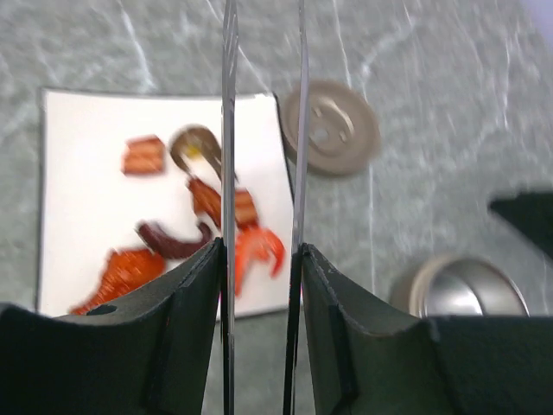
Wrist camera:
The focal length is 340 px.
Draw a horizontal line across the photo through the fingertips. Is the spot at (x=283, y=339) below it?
Yes
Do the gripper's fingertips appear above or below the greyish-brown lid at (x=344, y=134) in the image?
Below
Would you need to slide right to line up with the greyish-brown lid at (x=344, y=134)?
Yes
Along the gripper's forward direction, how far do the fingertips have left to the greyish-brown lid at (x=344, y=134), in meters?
0.216 meters
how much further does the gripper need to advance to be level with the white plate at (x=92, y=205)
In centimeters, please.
9.8 centimeters
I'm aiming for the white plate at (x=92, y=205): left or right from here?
Left
